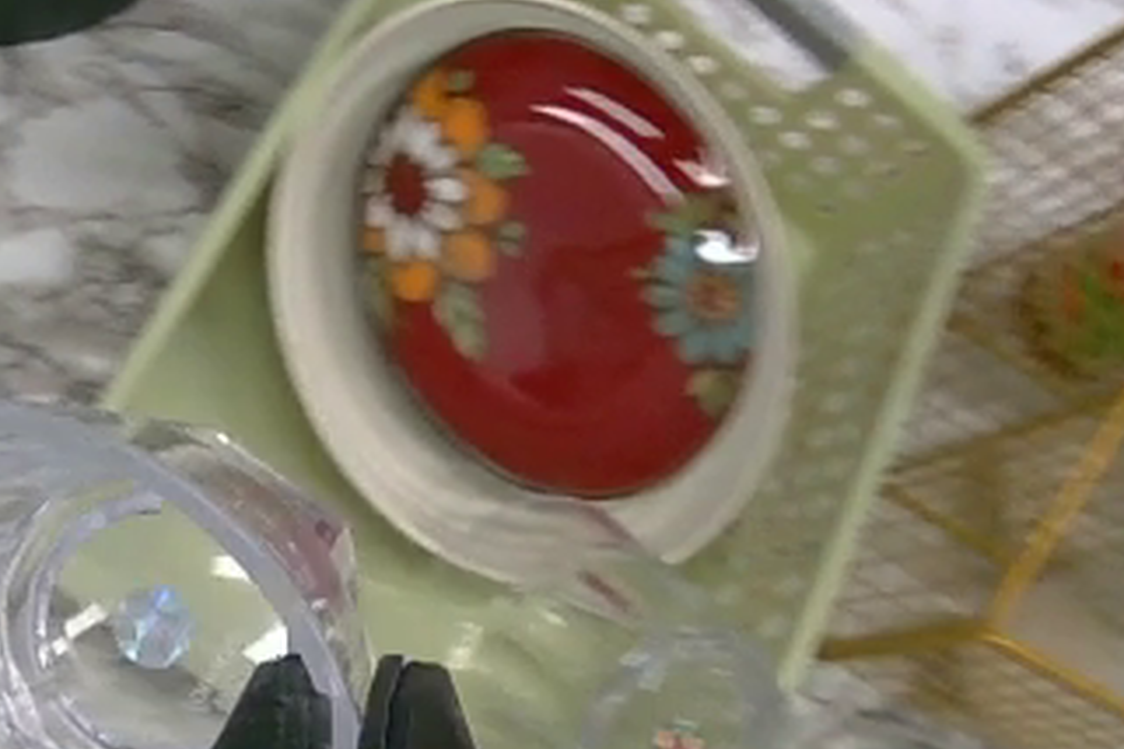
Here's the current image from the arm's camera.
### The red plate width? Report lengths in metres. Number only.
0.155

### In this picture, how far from the camera is the red plate? Report lengths in metres. Number only.
0.472

